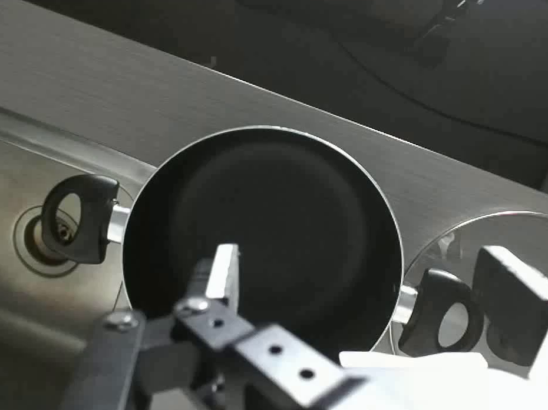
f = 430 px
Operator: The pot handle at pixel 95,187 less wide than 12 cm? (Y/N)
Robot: Y
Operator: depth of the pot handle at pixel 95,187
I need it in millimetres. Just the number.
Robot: 379
